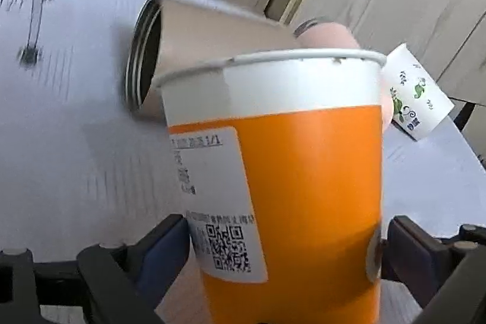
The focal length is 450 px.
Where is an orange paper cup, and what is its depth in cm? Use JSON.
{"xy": [274, 135], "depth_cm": 11.6}
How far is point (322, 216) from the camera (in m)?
0.120
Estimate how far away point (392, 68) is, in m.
0.402
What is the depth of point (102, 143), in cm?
23.8
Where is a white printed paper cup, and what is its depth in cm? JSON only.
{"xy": [422, 105], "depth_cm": 40.0}
